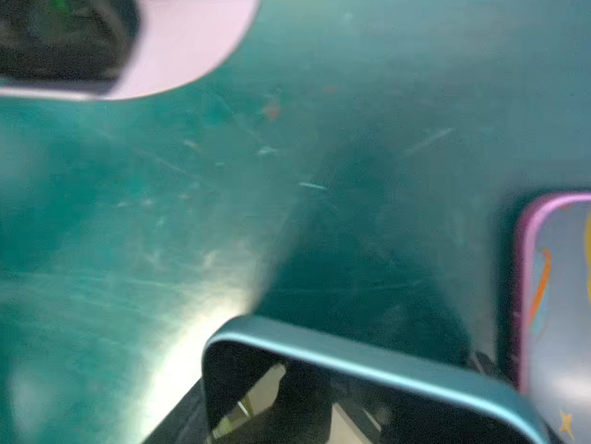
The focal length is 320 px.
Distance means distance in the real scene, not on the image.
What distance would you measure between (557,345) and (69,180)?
154mm

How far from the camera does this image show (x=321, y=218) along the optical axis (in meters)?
0.10

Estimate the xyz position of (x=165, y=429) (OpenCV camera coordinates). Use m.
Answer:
(-0.027, 0.041, 0.078)

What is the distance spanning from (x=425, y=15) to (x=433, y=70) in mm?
14

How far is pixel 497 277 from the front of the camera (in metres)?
0.09

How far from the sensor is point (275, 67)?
0.302 feet

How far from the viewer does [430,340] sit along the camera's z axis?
0.311 feet

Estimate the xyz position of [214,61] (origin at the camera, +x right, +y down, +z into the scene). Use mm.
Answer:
(-24, -45, 95)

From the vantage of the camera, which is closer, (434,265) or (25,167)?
(434,265)

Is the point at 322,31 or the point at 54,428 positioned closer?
the point at 322,31

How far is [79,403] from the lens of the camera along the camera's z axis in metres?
0.12

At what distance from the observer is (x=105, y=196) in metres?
0.11

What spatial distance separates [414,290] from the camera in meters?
0.09

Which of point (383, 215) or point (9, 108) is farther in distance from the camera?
point (9, 108)

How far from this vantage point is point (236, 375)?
0.290 feet

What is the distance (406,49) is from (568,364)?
0.313ft

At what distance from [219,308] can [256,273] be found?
1.6 cm

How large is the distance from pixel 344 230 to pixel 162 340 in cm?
6.8

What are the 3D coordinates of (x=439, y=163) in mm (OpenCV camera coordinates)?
(41, -16, 86)

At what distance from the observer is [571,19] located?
73mm

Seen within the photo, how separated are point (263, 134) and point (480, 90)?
63mm
